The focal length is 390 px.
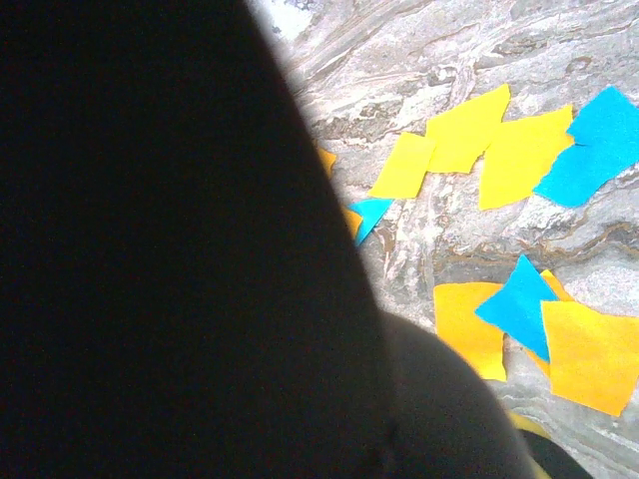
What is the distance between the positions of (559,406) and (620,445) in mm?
29

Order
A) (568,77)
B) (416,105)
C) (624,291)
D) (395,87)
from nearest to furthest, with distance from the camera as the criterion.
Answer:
(624,291)
(568,77)
(416,105)
(395,87)

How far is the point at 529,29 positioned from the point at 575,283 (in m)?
0.199

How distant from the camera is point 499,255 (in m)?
0.259

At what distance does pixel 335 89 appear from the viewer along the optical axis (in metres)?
0.431

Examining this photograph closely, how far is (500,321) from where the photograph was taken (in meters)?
0.242

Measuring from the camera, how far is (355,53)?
42.7 cm

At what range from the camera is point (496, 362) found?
0.236 metres

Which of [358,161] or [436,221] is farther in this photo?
[358,161]

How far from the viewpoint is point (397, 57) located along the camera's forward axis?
0.381 metres

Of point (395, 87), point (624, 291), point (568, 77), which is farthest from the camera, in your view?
point (395, 87)

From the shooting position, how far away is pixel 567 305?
22.3cm

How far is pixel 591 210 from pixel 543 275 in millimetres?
48

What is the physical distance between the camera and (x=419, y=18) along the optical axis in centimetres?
37.7

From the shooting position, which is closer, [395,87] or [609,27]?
[609,27]

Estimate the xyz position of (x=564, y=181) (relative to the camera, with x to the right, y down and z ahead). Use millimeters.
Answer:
(153, -37, 243)

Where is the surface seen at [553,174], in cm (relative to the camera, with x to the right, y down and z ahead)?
(15.0, -4.2, 24.9)

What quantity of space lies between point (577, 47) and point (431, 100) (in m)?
0.108

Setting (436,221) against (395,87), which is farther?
(395,87)

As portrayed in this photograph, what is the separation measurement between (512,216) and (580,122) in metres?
0.072

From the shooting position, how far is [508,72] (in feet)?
0.969

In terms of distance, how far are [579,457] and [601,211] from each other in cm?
13.6

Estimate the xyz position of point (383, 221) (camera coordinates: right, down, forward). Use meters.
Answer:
(0.054, -0.016, 0.332)
